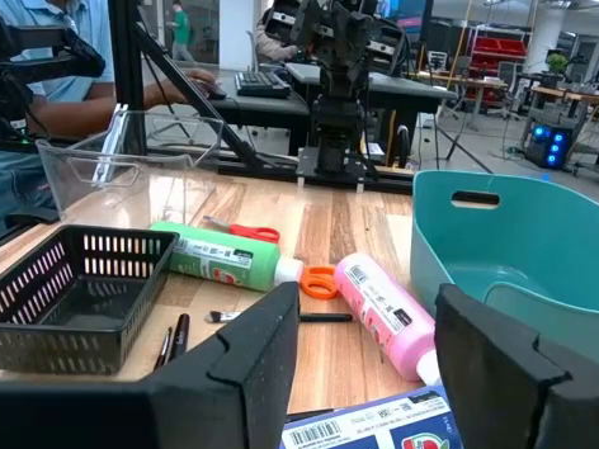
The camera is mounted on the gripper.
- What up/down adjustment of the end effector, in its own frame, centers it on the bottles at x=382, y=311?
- Down by 130 mm.
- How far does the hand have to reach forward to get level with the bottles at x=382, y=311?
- 202 mm.
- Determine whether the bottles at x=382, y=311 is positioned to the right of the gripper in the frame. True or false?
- true
